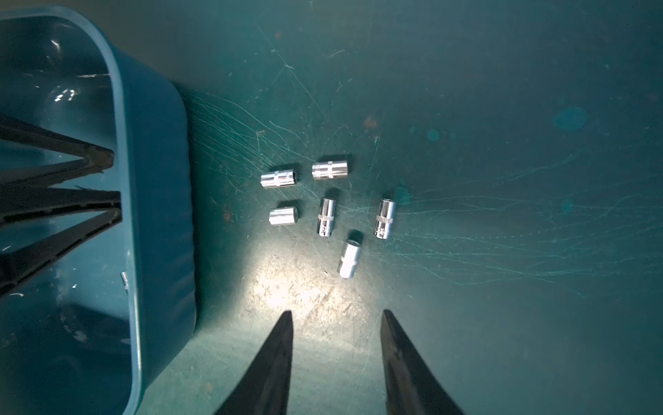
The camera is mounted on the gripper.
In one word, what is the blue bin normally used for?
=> Storage
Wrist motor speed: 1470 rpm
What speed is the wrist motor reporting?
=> The wrist motor is reporting a speed of 1470 rpm.
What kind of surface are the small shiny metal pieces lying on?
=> A scratched, dark green surface
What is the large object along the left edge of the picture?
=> It is a blue plastic bin with rounded corners.
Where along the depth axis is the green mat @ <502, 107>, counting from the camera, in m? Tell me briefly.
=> I'd say 0.160 metres.
